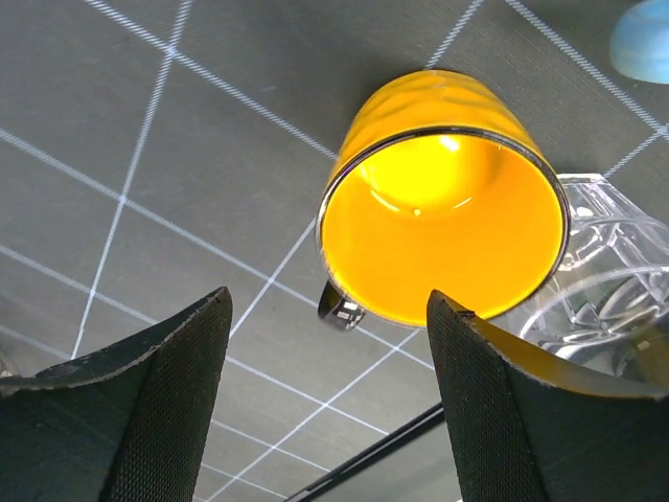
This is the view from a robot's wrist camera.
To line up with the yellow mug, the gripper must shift right.
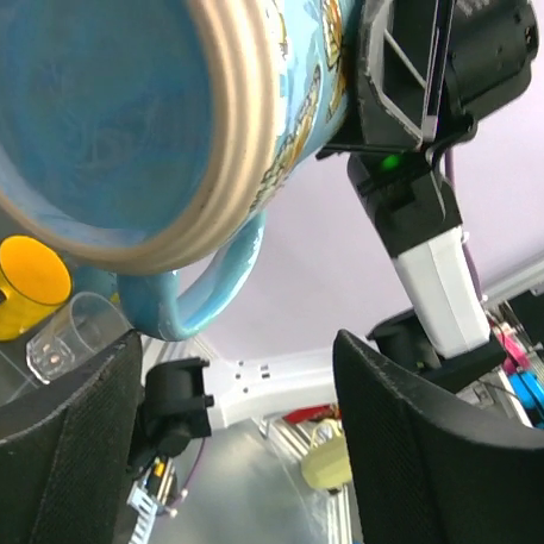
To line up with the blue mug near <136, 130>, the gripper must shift left.
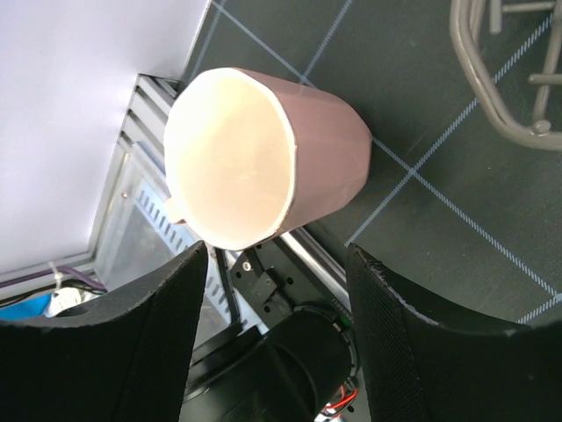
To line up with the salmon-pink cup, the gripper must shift left.
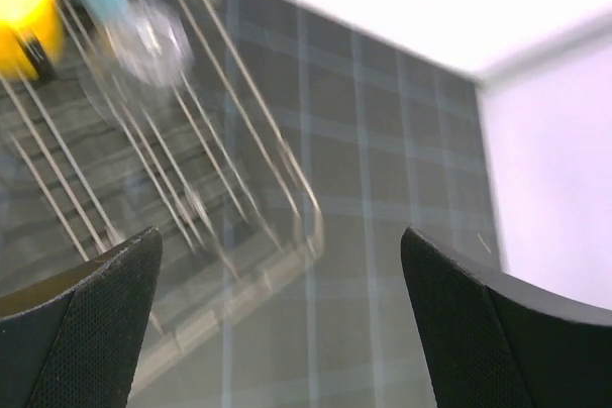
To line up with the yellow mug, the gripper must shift left.
